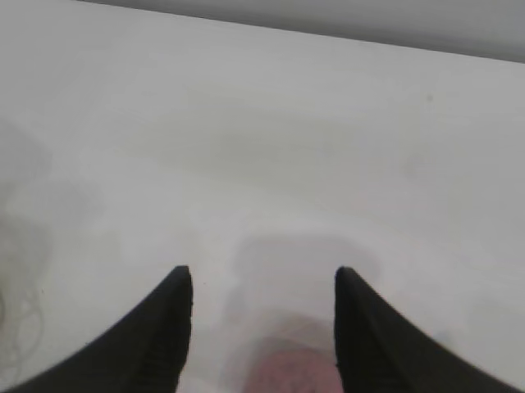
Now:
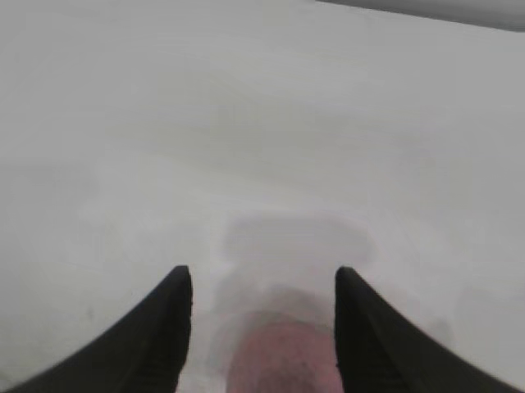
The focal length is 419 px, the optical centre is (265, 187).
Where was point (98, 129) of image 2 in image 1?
[122, 174]
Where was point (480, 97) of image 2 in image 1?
[462, 148]
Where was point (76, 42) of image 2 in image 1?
[104, 97]
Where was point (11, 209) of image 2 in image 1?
[40, 245]
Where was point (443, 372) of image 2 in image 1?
on the gripper
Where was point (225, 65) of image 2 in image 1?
[236, 117]
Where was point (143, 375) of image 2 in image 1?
on the gripper
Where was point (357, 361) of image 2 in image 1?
on the gripper
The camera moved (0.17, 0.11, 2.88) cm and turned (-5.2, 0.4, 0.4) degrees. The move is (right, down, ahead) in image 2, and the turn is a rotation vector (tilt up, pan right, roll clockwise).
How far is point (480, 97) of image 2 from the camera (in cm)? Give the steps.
Match in image 1: (462, 148)
Lens distortion: small
With the camera's turn undone = (462, 148) rotated by (5.2, -0.4, -0.4) degrees = (461, 108)
Disparity in x = 461 - 480 = -19 px
Pixels from centre = 461 - 265 = 196 px
Depth = (focal length * move right - pixels from centre * move ahead) / disparity = (419 * 0.17 - 196 * 2.88) / (-19) = (71.23 - 564.48) / (-19) = -493.25 / (-19) = 26.0 cm
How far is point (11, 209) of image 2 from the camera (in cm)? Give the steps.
Match in image 1: (40, 245)
Lens distortion: small
With the camera's turn undone = (40, 245) rotated by (5.2, -0.4, -0.4) degrees = (38, 208)
Disparity in x = 38 - 11 = 27 px
Pixels from centre = 38 - 265 = -227 px
Depth = (focal length * move right - pixels from centre * move ahead) / disparity = (419 * 0.17 - (-227) * 2.88) / 27 = (71.23 - (-653.76)) / 27 = 724.99 / 27 = 26.9 cm
